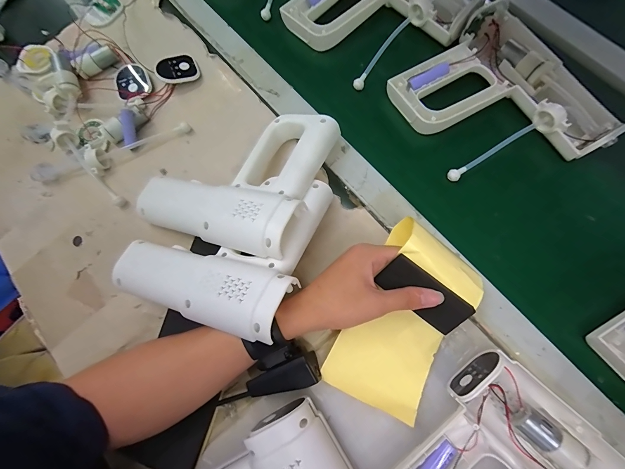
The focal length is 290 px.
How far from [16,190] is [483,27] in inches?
26.01

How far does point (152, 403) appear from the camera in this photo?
0.270 m

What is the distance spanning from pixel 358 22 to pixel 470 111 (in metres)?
0.201

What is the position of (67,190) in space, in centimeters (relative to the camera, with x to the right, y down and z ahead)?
(-33.0, -5.9, 39.2)

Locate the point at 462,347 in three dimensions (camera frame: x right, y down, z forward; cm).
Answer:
(15.6, 11.7, 30.2)

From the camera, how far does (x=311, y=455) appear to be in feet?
0.789

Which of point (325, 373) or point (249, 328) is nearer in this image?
point (249, 328)

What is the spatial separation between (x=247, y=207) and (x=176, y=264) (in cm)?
10.3

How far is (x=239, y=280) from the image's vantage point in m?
0.267

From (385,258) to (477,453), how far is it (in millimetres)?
191

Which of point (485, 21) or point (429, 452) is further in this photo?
point (485, 21)

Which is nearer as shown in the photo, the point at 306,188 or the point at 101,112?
the point at 306,188

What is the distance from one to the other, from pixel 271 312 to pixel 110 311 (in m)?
0.244

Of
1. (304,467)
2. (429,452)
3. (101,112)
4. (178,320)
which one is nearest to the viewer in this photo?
(304,467)

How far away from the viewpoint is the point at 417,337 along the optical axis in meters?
0.297

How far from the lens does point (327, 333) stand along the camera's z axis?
321 millimetres

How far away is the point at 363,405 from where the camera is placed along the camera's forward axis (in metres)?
0.290

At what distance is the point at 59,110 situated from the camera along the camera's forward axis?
1.381 ft

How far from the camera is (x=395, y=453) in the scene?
0.896 feet

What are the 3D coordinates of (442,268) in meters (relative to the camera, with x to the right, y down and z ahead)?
(0.128, 0.033, 0.286)

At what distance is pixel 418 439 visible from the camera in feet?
0.893

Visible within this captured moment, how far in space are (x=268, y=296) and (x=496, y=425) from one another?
0.254 m

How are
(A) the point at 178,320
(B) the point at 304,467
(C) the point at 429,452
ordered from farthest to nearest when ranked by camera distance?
(A) the point at 178,320 → (C) the point at 429,452 → (B) the point at 304,467
